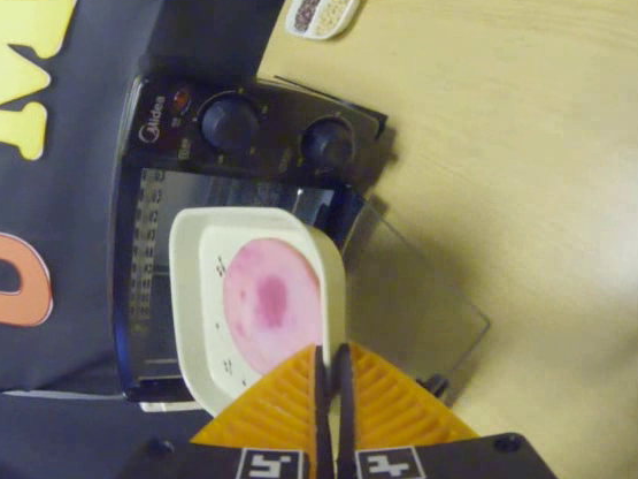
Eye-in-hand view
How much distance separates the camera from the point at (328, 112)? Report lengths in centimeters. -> 23.3
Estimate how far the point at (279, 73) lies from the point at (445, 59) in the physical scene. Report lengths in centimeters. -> 29.3
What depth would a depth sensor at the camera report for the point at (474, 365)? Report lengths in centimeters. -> 22.2
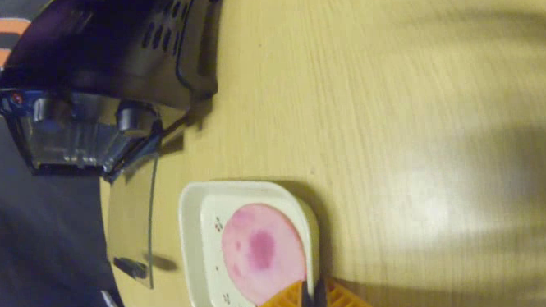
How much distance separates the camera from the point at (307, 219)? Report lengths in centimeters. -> 13.1
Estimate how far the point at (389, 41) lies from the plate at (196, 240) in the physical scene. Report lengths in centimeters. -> 23.0
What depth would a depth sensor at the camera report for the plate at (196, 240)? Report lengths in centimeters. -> 22.0
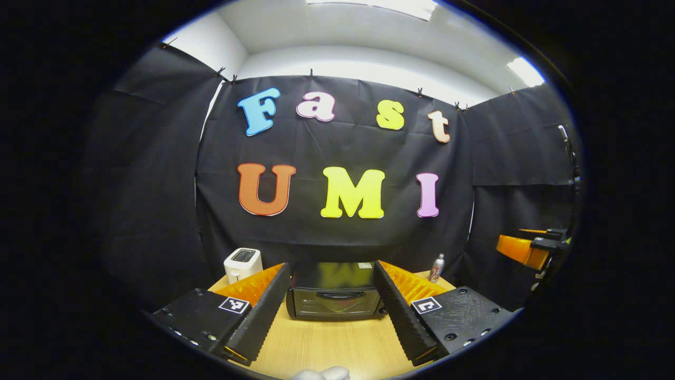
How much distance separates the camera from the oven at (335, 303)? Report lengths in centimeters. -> 38.3
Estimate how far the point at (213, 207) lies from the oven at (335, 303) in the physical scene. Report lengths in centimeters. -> 74.4
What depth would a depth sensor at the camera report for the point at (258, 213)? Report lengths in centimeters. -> 75.2
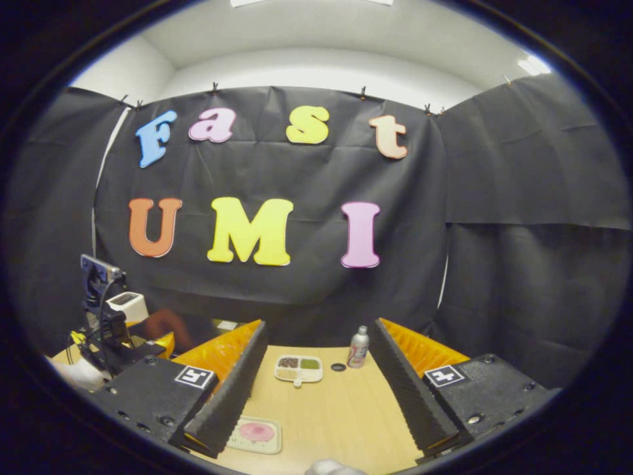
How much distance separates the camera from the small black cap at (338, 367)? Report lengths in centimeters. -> 60.0
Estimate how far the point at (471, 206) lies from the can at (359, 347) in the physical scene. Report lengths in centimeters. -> 76.6
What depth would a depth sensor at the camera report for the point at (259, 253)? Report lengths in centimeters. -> 79.8
